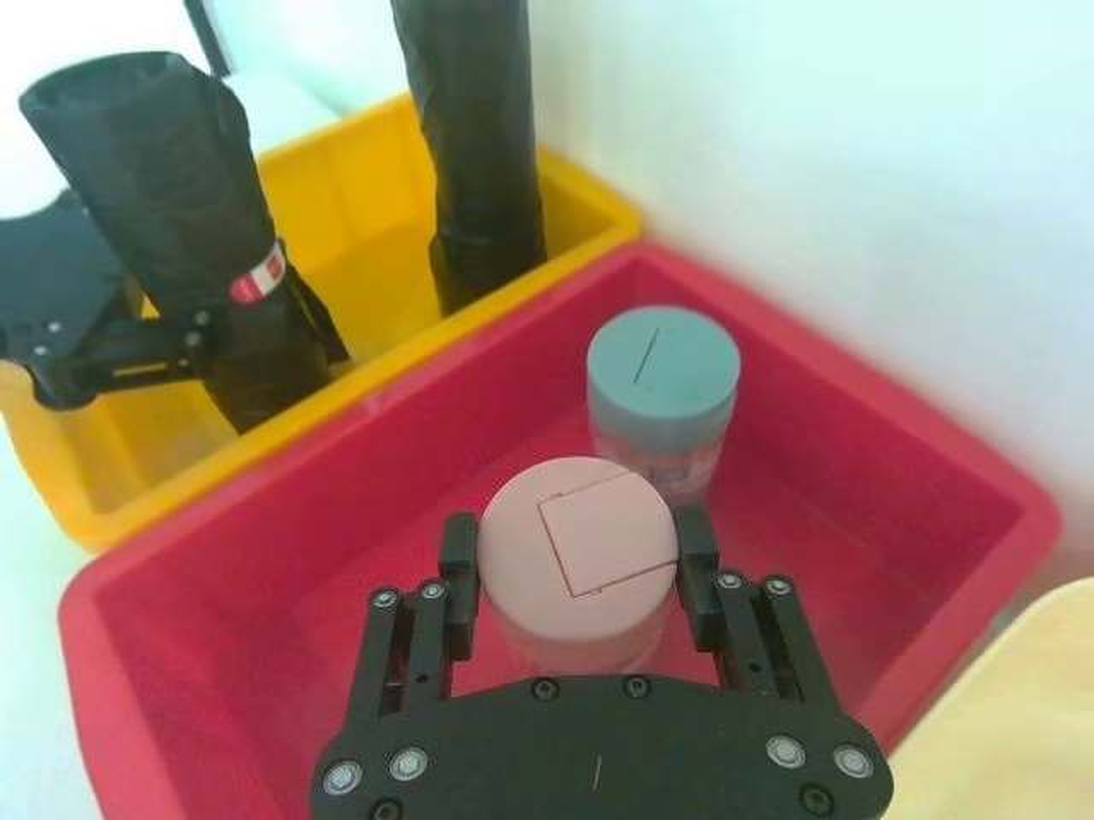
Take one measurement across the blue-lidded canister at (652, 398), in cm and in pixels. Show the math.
Actual span ≈ 4.6 cm
Endpoints: (589, 380), (728, 421)
Span in the image = √((728 - 589)² + (421 - 380)²) = 145 px
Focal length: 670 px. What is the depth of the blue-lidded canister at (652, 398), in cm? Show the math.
Distance = focal length × actual span / span in the image = 670 × 4.6 / 145 = 21.3 cm
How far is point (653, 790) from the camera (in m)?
0.093
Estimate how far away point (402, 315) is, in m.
0.357
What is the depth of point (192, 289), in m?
0.223
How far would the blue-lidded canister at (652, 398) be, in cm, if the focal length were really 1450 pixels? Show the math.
Distance = focal length × actual span / span in the image = 1450 × 4.6 / 145 = 46.0 cm
